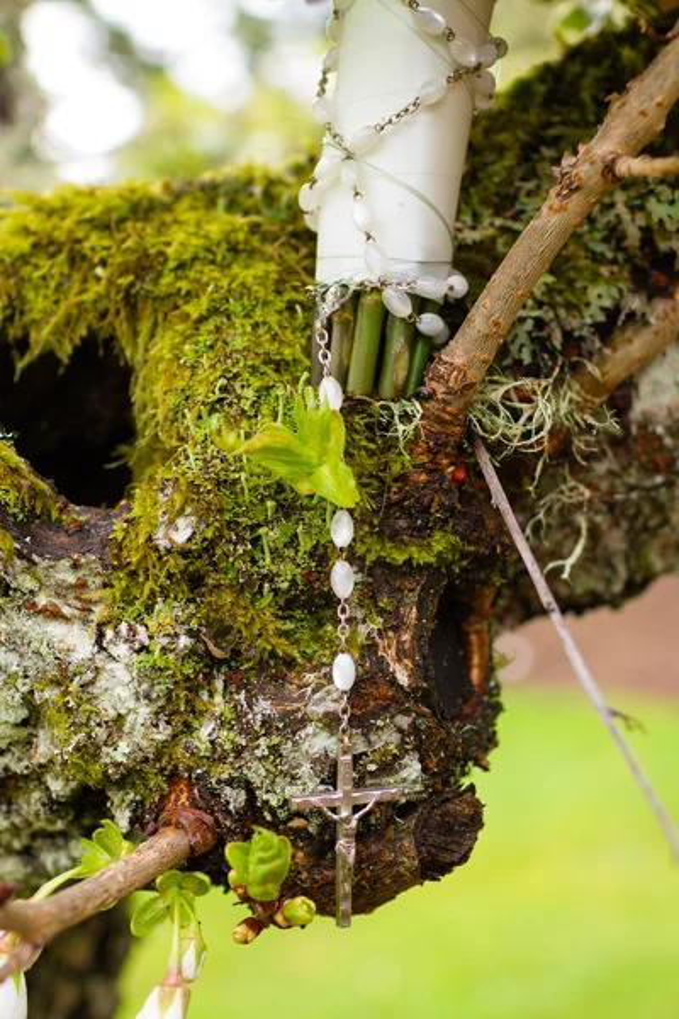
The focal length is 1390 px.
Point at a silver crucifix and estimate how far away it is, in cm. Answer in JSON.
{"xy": [345, 824], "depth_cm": 33.5}
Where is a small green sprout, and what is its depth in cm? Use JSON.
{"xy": [303, 450], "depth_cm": 31.5}
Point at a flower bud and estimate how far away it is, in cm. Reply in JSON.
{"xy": [192, 951], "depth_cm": 31.9}
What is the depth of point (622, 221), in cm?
39.8
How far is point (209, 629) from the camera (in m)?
0.348
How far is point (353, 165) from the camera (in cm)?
34.4
